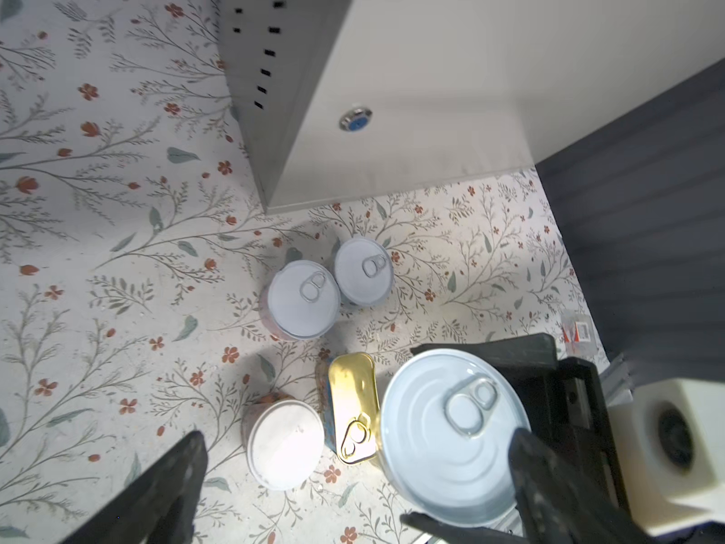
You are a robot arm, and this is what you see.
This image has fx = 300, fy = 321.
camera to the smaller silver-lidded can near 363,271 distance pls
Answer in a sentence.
I'd say 13.5 inches.

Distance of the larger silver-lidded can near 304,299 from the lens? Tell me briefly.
Approximately 12.0 inches.

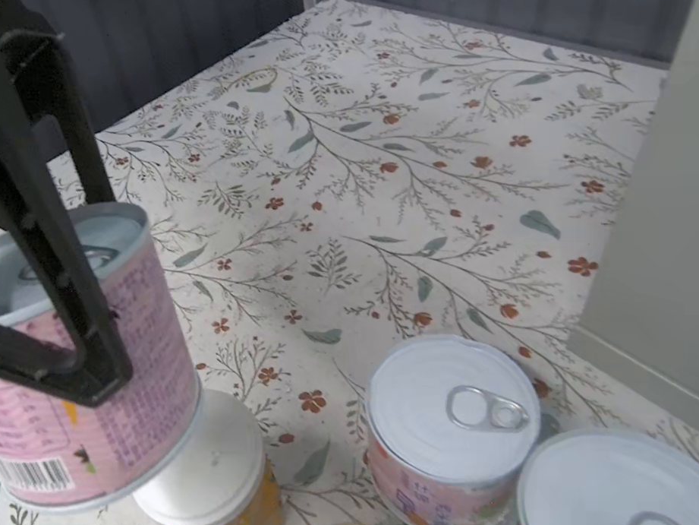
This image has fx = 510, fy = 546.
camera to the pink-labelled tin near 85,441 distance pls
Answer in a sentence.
I'd say 4.9 inches.

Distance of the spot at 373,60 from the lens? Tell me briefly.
Approximately 24.7 inches.

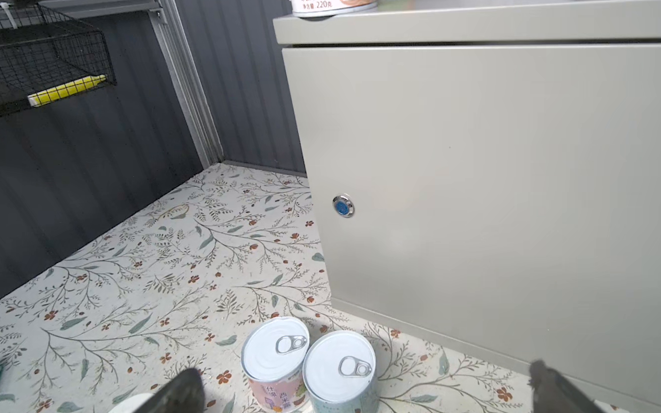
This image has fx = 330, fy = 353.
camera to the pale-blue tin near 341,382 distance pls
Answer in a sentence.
I'd say 13.1 inches.

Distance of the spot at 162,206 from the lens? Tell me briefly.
Approximately 31.3 inches.

